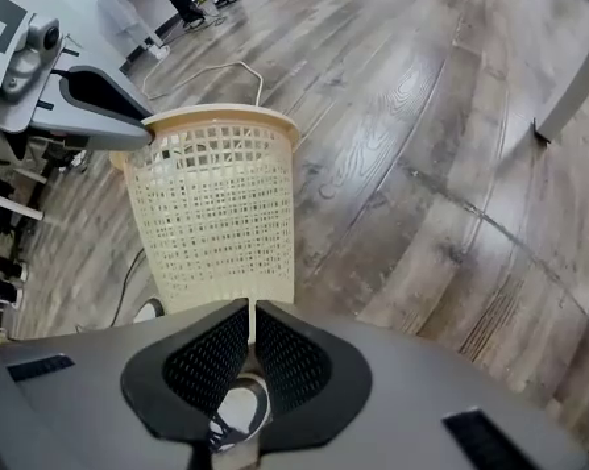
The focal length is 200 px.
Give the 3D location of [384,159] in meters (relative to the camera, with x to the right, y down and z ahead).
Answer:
(0.190, -0.149, 0.388)

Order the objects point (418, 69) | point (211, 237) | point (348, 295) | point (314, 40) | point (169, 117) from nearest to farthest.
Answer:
point (169, 117)
point (211, 237)
point (348, 295)
point (418, 69)
point (314, 40)

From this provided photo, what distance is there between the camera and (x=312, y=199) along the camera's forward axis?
1.334 feet

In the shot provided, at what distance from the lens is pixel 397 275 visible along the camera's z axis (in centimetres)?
34.2

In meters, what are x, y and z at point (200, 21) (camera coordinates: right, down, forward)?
(-0.653, -1.663, 0.902)

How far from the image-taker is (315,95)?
467 millimetres

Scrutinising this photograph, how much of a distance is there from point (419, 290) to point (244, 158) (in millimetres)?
348

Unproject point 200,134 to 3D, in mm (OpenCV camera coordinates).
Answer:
(-81, -88, 148)

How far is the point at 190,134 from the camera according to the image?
144 mm

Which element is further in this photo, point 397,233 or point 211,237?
point 397,233

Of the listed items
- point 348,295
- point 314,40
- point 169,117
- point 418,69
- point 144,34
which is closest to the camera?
point 169,117

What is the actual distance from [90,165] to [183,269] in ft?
4.358

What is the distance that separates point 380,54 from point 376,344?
72.7 cm

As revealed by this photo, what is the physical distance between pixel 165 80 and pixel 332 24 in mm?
904

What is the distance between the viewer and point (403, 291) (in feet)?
1.094

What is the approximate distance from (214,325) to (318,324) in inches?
1.73

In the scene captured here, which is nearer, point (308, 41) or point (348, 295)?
point (348, 295)

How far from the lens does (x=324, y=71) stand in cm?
48.0

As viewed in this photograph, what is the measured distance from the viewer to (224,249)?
18.5 centimetres

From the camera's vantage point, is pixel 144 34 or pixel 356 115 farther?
pixel 144 34

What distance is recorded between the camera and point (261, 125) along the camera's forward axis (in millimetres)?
175

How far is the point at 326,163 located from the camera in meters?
0.416

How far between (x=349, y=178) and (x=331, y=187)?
0.139 ft
